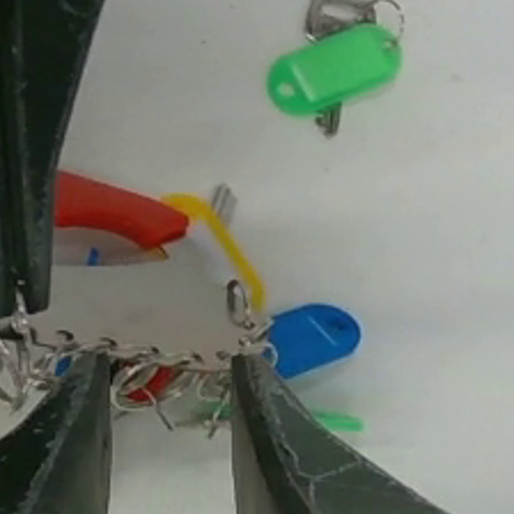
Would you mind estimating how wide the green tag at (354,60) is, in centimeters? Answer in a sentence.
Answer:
To grasp the green tag at (354,60), the gripper must open about 2.2 cm.
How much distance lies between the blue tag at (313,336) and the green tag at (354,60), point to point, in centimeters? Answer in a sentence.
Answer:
The actual distance between the blue tag at (313,336) and the green tag at (354,60) is close to 9.8 cm.
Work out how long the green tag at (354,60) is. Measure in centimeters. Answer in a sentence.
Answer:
The span of the green tag at (354,60) along its longest direction is 4.8 cm.
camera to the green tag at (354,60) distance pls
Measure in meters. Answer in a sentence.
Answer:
The distance from the camera to the green tag at (354,60) is 0.297 m.
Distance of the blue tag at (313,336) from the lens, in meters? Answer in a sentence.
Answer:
The blue tag at (313,336) has a depth from the camera of 0.259 m.
